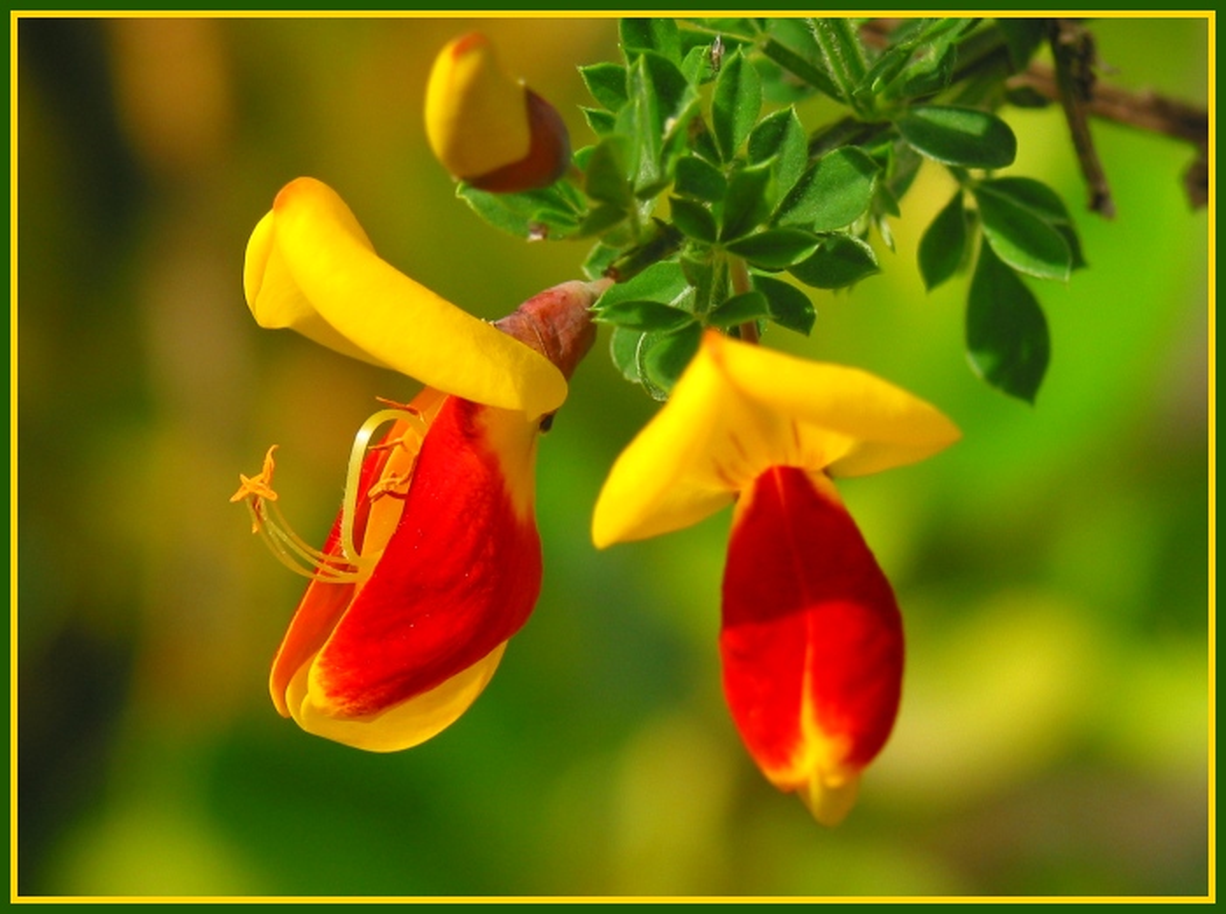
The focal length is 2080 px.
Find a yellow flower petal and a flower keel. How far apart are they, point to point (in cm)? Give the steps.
Yellow flower petal: at (757, 436), depth ≈ 12.4 cm
Flower keel: at (808, 639), depth ≈ 12.3 cm
Offset across the image ≈ 1.2 cm
Depth offset = 12.4 - 12.3 = 0.1 cm
Total distance = sqrt(offset across the image^2 + depth offset^2) = sqrt(1.2^2 + 0.1^2) = 1.2 cm
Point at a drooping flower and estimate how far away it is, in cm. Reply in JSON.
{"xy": [414, 484], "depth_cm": 13.0}
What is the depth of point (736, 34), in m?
0.132
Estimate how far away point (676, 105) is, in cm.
12.3
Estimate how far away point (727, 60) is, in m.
0.126
